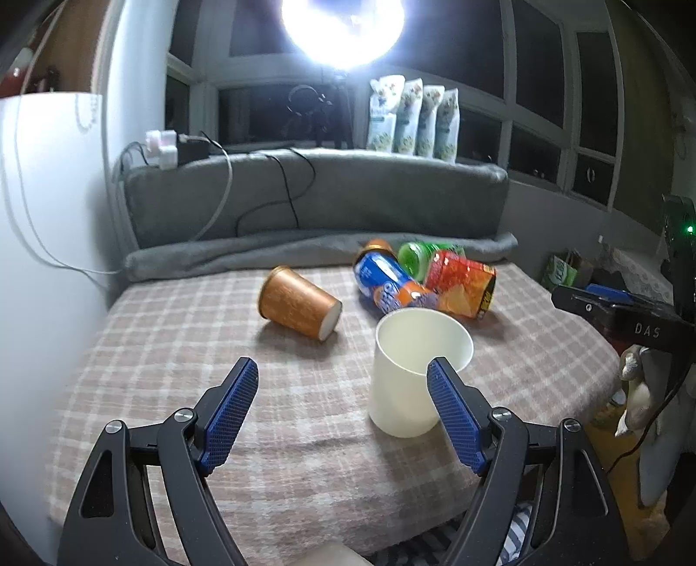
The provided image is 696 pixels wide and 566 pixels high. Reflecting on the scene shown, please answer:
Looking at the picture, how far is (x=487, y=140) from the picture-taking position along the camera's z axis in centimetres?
122.0

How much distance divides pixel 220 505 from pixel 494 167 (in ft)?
2.477

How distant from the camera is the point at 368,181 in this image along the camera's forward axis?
46.8 centimetres

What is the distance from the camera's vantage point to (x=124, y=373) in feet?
0.755

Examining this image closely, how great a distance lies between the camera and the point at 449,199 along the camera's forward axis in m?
0.517

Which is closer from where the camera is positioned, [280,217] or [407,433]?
[407,433]

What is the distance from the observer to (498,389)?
9.88 inches

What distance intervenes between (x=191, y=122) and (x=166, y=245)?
32.56 inches

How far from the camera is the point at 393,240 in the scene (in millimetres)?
489

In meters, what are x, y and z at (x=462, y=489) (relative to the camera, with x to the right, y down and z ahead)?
(0.099, 0.167, 0.162)

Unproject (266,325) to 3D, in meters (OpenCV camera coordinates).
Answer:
(-0.100, 0.046, 0.336)

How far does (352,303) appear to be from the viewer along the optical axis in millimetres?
391

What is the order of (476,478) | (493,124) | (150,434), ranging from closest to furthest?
(150,434) < (476,478) < (493,124)

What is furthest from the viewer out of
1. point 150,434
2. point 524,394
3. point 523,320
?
point 523,320

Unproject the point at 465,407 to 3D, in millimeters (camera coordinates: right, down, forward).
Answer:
(41, 40, 78)

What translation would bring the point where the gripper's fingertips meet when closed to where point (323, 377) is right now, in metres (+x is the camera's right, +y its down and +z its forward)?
(-0.020, 0.057, 0.139)

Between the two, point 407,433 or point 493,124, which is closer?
point 407,433

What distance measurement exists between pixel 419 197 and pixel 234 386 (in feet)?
1.666

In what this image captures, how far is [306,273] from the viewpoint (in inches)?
18.03

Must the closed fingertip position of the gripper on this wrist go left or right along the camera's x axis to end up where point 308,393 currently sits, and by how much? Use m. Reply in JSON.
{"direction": "left", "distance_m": 0.035}

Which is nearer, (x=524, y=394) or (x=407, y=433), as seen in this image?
(x=407, y=433)

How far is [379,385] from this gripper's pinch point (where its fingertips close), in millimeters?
76

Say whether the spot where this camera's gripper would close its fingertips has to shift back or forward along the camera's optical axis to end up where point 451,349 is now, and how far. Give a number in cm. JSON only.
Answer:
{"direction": "forward", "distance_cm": 7.5}

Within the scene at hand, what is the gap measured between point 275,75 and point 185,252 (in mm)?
969

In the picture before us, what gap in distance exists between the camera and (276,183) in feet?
1.433

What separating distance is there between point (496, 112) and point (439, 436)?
5.391ft

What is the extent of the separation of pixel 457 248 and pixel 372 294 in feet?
0.671
